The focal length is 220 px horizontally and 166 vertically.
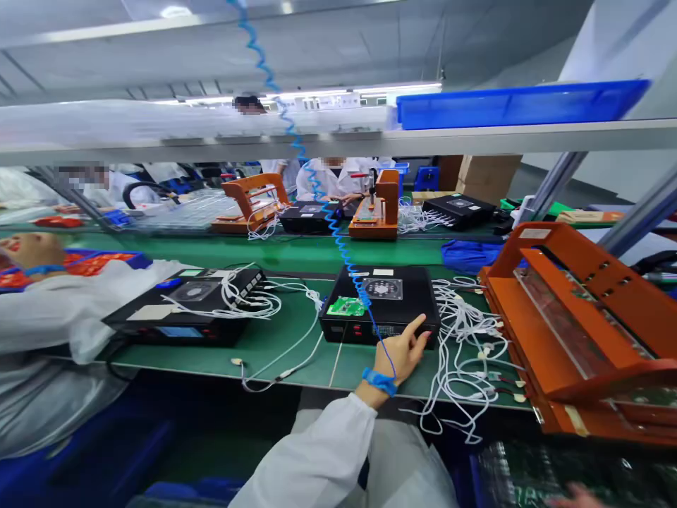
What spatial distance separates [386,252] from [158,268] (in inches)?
32.54

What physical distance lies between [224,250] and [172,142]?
83.8 cm

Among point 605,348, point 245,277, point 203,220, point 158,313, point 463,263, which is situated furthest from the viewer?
point 203,220

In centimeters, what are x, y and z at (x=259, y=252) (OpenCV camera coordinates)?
(-42.0, -0.6, 127.5)

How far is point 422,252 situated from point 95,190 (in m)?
2.251

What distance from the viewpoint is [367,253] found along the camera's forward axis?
108.9cm

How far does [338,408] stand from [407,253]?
798 mm

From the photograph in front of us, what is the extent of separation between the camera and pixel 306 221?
100.3 cm

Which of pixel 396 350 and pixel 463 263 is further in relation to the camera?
pixel 463 263

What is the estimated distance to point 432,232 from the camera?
0.955 meters

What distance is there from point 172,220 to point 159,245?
25.8 cm

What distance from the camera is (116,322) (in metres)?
0.566

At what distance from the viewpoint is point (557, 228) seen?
38.5 centimetres

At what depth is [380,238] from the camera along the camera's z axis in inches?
37.00

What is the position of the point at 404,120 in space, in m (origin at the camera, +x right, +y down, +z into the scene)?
(0.122, -0.315, 0.384)

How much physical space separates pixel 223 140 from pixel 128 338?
63.7cm

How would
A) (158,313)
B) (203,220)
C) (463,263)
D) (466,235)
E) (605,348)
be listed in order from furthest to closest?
(203,220), (466,235), (463,263), (158,313), (605,348)

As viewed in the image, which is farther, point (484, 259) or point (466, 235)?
point (466, 235)

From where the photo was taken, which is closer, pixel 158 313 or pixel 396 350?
pixel 396 350

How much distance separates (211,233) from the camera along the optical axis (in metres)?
1.185

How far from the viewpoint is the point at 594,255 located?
0.983 feet

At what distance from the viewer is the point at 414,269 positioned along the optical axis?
54.9cm

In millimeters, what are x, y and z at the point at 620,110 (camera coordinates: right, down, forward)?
(436, -293, 285)
